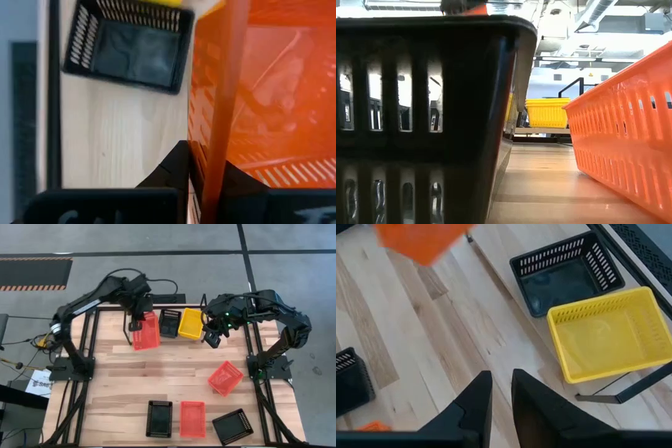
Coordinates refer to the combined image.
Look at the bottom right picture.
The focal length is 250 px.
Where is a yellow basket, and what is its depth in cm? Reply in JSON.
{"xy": [612, 336], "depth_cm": 40.7}
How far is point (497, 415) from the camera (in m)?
0.458
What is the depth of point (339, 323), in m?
0.552
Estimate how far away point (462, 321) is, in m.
0.514
